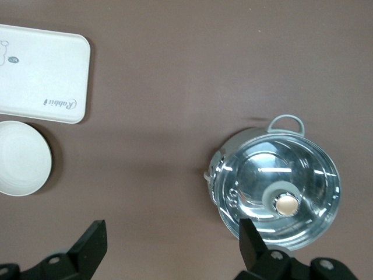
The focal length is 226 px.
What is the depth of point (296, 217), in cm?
49.3
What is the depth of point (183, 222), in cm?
59.8
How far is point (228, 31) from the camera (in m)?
0.536
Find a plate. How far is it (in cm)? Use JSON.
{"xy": [22, 166], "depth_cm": 60.4}
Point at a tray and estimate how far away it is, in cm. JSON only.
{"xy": [41, 73], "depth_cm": 57.2}
